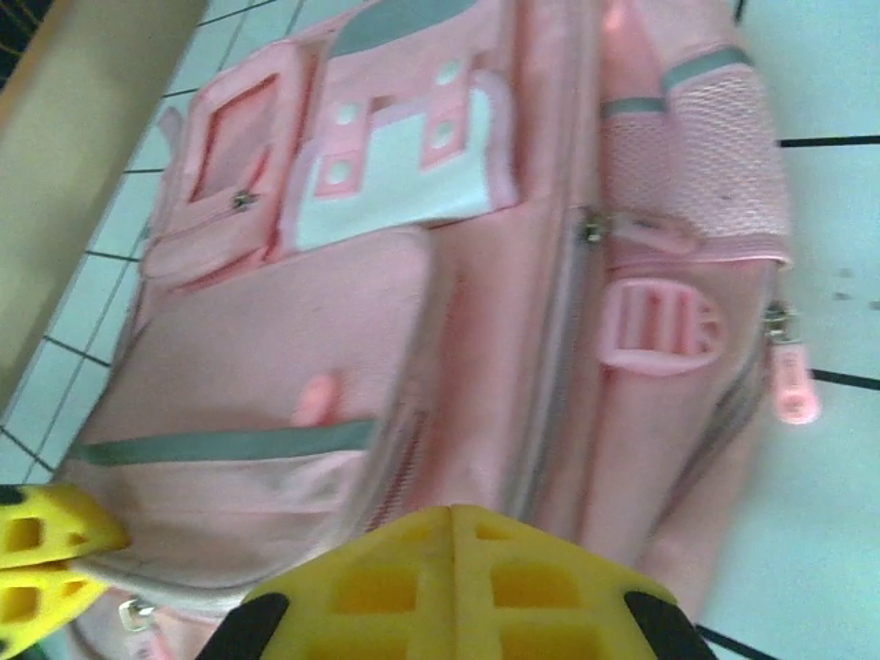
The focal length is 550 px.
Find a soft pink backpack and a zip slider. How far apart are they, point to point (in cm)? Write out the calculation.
Soft pink backpack: pixel (469, 248), depth ≈ 19.8 cm
Zip slider: pixel (795, 402), depth ≈ 19.1 cm
Gap across the image ≈ 12.8 cm
Depth gap = 19.8 − 19.1 = 0.7 cm
Straight-line distance = √(gap across the image² + depth gap²) = √(12.8² + 0.7²) = 12.8 cm
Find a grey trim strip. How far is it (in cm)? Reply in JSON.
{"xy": [689, 69], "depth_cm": 21.7}
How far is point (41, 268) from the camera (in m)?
0.630
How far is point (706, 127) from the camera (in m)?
0.207
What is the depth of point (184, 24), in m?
0.705
